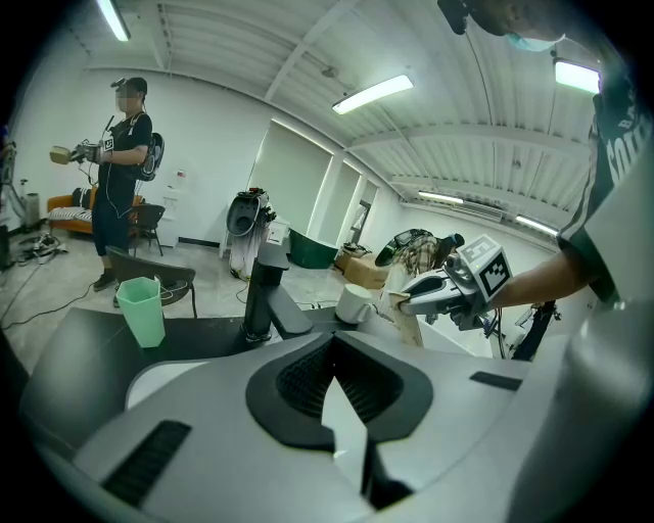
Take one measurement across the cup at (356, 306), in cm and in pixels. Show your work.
True span: about 9.8 cm
Opposite edges: (339, 299), (371, 312)
Apparent span = sqrt((371 - 339)^2 + (312 - 299)^2) = 35 px
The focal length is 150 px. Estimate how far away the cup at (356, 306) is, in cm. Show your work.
Depth = focal length * true span / apparent span = 150 * 9.8 / 35 = 42.0 cm
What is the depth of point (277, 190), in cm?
280.4
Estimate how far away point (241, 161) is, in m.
2.189
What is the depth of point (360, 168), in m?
3.609
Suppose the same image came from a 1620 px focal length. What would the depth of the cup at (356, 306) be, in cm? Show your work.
Depth = focal length * true span / apparent span = 1620 * 9.8 / 35 = 453.6 cm
